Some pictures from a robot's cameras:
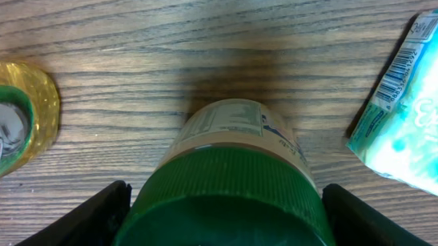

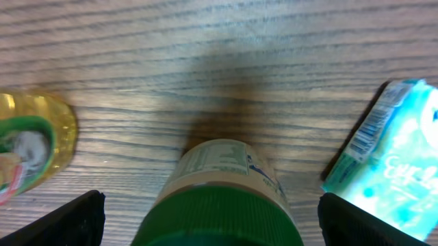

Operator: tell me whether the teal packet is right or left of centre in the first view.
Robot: Right.
